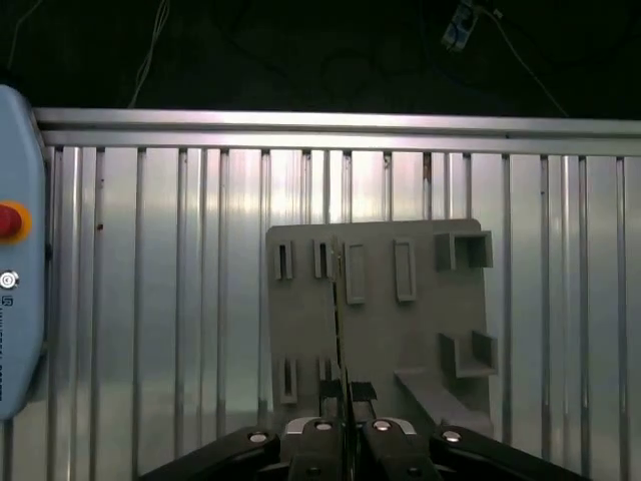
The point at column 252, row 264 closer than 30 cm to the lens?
nope
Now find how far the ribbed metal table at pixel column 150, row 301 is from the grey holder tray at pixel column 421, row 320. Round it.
Straight line: 26 cm.
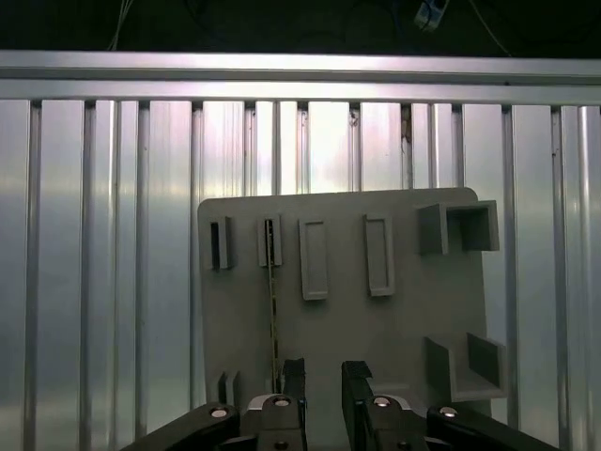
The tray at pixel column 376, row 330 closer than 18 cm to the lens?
nope
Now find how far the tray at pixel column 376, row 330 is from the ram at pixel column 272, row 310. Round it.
Straight line: 8 cm.
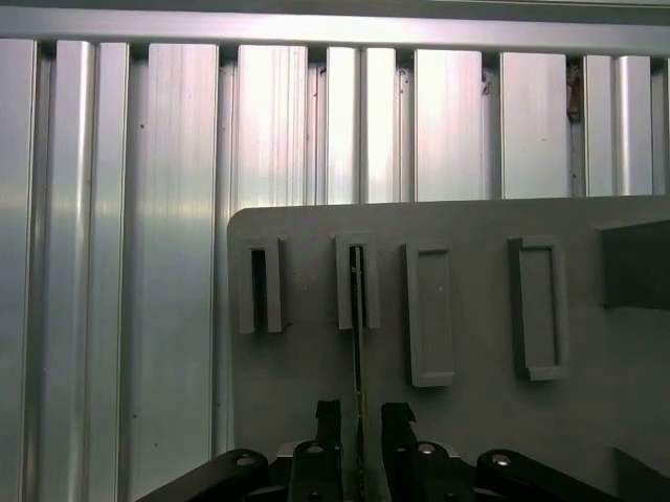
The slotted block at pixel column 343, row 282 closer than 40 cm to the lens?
yep
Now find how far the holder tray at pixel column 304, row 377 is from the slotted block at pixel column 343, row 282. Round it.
Straight line: 5 cm.
